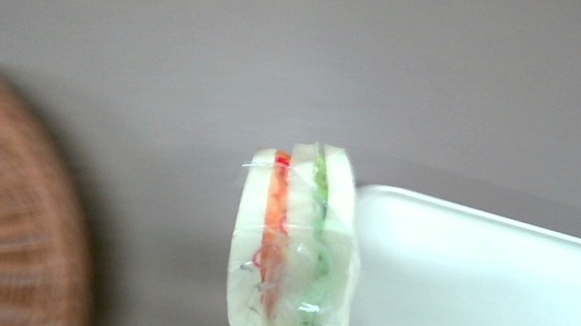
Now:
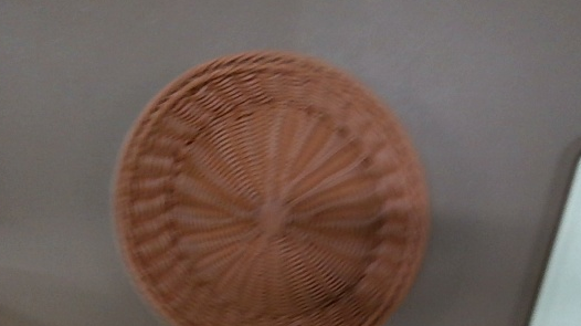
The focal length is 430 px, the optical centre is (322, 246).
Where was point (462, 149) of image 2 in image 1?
[171, 194]
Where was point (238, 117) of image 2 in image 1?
out of view
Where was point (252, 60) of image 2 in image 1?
out of view
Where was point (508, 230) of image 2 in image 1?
hidden
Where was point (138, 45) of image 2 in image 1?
out of view
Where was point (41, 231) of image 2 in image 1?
out of view
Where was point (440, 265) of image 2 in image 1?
out of view
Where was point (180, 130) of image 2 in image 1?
out of view
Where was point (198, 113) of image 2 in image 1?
out of view
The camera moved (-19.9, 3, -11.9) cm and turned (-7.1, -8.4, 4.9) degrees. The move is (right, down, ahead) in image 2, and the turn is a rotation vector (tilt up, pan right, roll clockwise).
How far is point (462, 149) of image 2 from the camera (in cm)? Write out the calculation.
Match in image 1: (171, 194)
Lens distortion: small
With the camera's turn undone = (171, 194) rotated by (7.1, 8.4, -4.9) degrees = (230, 152)
Disparity in x = 230 - 462 = -232 px
Pixels from centre = 230 - 322 = -92 px
Depth = (focal length · move right - pixels from centre · move ahead) / disparity = (430 · (-19.9) - (-92) · (-11.9)) / (-232) = (-8557 - 1094.8) / (-232) = -9651.8 / (-232) = 41.6 cm
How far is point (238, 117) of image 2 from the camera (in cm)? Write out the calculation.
Match in image 1: out of view, so can't triangulate
Estimated depth ≈ 41.6 cm
